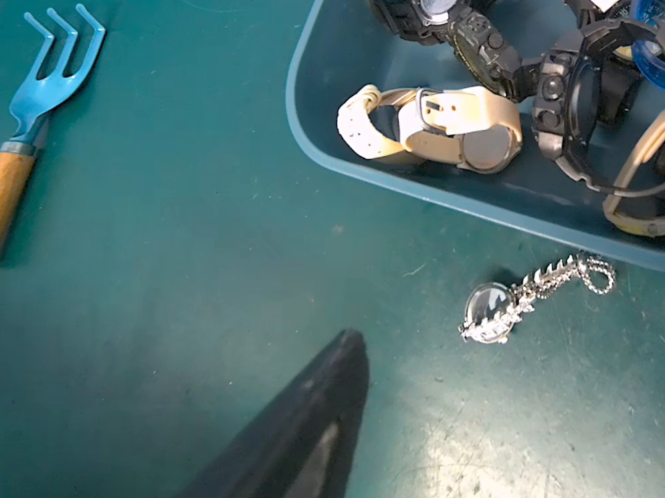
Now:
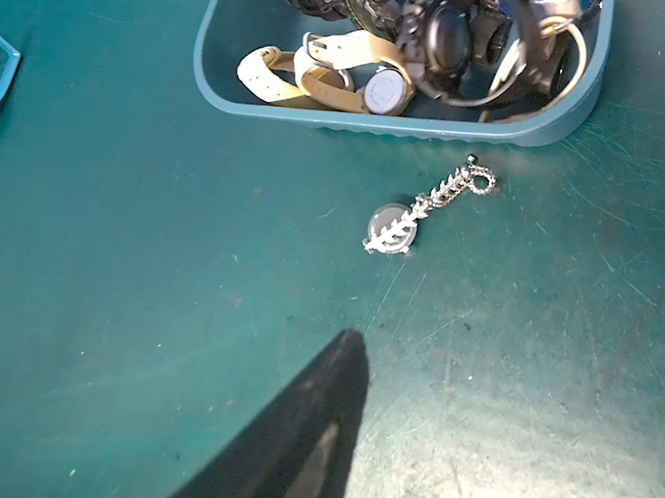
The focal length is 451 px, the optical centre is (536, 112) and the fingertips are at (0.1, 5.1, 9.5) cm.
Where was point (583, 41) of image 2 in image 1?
out of view
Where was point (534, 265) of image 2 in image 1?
[656, 389]
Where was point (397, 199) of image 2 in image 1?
[495, 274]
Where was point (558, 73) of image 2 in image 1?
out of view
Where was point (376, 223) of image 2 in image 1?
[473, 305]
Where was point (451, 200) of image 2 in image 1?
[558, 288]
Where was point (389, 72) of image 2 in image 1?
[499, 129]
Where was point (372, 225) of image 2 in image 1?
[469, 307]
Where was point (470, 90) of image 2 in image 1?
[589, 158]
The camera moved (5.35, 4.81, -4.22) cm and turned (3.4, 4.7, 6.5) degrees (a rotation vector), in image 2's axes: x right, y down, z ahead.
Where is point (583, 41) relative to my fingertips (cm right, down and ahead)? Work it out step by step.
Match in image 1: out of view, so can't triangulate
Depth by eye ≈ 25.8 cm
Right of the camera ≈ 2.7 cm
Down from the camera ≈ -3.8 cm
Offset = (right, down, depth) - fingertips = (2.7, -3.8, 25.8) - (0.1, 5.1, 9.5) = (2.6, -8.9, 16.3) cm
Between the fingers? no
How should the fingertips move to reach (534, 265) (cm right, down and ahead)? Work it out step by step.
Match in image 1: (656, 389)
Lens distortion: small
Without the rotation = (656, 389) rotated by (-3.4, -4.7, -6.5) degrees = (653, 407)
Parallax in y = 407 - 265 = 142 px
Pixels from centre = 407 - 112 = 295 px
Depth = (focal length * move down - pixels from centre * move ahead) / parallax = (451 * 4.81 - 295 * (-4.22)) / 142 = (2169.31 - (-1244.9)) / 142 = 3414.21 / 142 = 24.0 cm
Right of the camera ≈ -0.1 cm
Down from the camera ≈ 7.6 cm
Offset = (right, down, depth) - fingertips = (-0.1, 7.6, 24.0) - (0.1, 5.1, 9.5) = (-0.2, 2.5, 14.5) cm
Between the fingers? no
